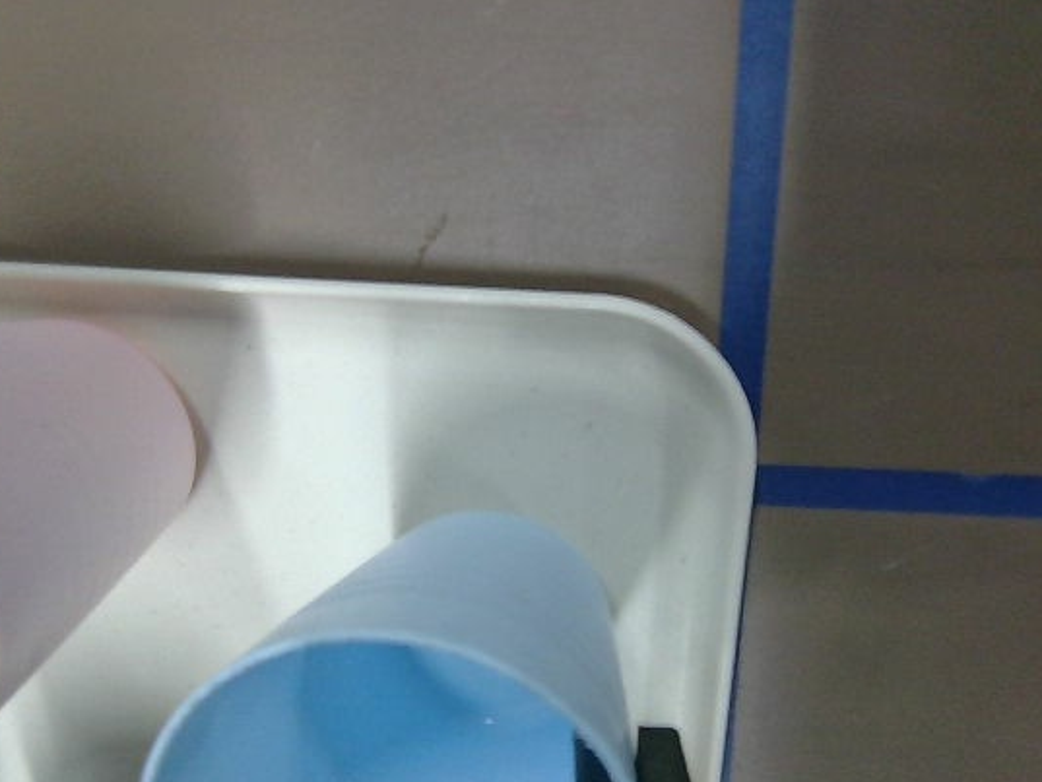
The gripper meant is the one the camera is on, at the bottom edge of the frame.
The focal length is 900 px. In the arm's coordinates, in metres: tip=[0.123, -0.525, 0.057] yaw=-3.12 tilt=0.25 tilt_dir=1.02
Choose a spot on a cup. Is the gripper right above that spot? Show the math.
Cup: pixel (406, 718)
Going straight down, the gripper lands at: (650, 613)
Error right in the image ≈ -0.052 m
Error up in the image ≈ -0.014 m
Image right, in the arm's axes = (cos(yaw), sin(yaw)) = (cos(-3.12), sin(-3.12)) = (-1.000, -0.022)
Image up, in the arm's axes = (-sin(yaw), cos(yaw)) = (0.022, -1.000)
Move = error right × image right + error up × image up = -0.052 × (-1.000, -0.022) + (-0.014) × (0.022, -1.000) = (0.052, 0.015) m
Target = tip + move = (0.123, -0.525) + (0.052, 0.015) = (0.175, -0.510) m
Distance to move = √(0.052² + 0.015²) = 0.054 m
Lined up (within 0.02 m)? 0.054 ≥ 0.02, so no
